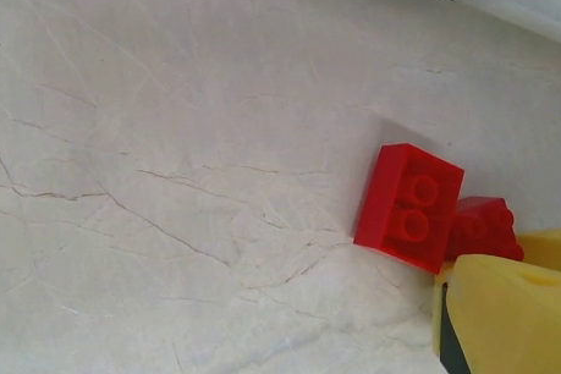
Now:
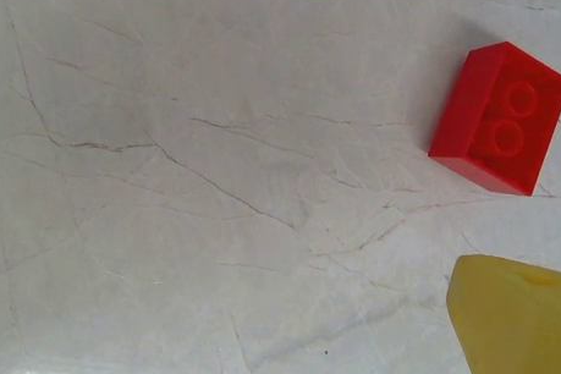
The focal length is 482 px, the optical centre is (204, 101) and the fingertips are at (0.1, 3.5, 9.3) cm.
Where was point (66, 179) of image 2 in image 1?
[27, 224]
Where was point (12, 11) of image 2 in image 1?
out of view
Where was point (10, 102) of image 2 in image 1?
out of view
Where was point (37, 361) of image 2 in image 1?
out of view
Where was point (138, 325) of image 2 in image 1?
[90, 355]
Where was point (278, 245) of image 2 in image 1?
[214, 280]
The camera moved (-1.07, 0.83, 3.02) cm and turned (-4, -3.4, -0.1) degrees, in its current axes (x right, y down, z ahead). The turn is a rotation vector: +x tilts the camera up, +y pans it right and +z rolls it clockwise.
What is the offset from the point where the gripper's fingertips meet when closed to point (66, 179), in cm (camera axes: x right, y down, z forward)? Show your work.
Same point in image 1: (27, 224)
Lens distortion: small
Without the rotation = (27, 224) rotated by (4, 3.4, 0.1) degrees = (61, 186)
Shift in y = 186 - 179 = 7 px, too small to triangulate
Depth ≈ 16.2 cm
Right of the camera = (x - centre x) × depth / focal length = (66 - 204) × 16.2 / 482 = -4.6 cm
Down from the camera = (y - centre y) × depth / focal length = (179 - 101) × 16.2 / 482 = 2.6 cm
Offset = (right, down, depth) - fingertips = (-4.6, 2.6, 16.2) - (0.1, 3.5, 9.3) = (-4.7, -0.9, 6.9) cm
Is that point where the fingertips would close? no
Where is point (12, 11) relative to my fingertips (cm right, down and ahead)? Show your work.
Same point in image 1: out of view, so can't triangulate
Depth ≈ 16.4 cm
Right of the camera = (x - centre x) × depth / focal length = (12 - 204) × 16.4 / 482 = -6.5 cm
Down from the camera = (y - centre y) × depth / focal length = (11 - 101) × 16.4 / 482 = -3.1 cm
Offset = (right, down, depth) - fingertips = (-6.5, -3.1, 16.4) - (0.1, 3.5, 9.3) = (-6.6, -6.6, 7.1) cm
Is that point where the fingertips would close? no
